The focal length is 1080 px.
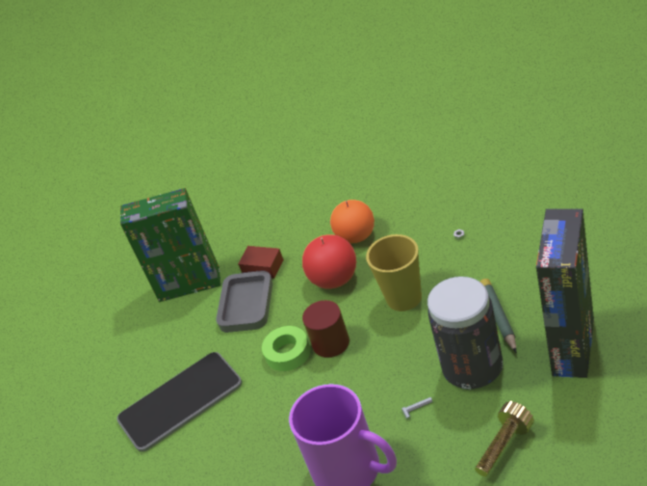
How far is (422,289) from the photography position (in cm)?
141.7

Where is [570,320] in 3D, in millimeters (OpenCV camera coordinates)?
(271, 85, 1192)

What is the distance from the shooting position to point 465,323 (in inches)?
47.31

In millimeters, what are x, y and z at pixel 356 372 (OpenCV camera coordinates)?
(41, 161, 1342)

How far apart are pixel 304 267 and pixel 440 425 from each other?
29.9cm

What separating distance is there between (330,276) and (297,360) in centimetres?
12.5

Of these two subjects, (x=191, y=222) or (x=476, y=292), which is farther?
(x=191, y=222)

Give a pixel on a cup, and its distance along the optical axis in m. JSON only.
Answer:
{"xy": [401, 281], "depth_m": 1.350}

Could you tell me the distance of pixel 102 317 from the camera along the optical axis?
152.4cm

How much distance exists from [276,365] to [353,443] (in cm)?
23.1

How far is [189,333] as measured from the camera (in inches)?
57.51

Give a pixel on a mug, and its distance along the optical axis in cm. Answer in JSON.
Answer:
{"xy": [345, 452], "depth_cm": 116.4}

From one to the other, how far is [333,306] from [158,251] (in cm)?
26.5

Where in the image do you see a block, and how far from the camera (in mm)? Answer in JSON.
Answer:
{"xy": [261, 260], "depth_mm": 1496}

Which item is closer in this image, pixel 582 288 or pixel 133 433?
pixel 582 288

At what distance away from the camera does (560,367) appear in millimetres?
1253

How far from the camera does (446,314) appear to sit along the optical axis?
1.207 metres

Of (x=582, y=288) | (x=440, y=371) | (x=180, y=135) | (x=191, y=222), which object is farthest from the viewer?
(x=180, y=135)

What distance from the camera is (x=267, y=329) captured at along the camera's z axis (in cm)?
143.2

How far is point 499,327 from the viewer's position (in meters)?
1.328

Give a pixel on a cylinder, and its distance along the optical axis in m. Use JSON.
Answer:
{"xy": [325, 329], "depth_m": 1.333}
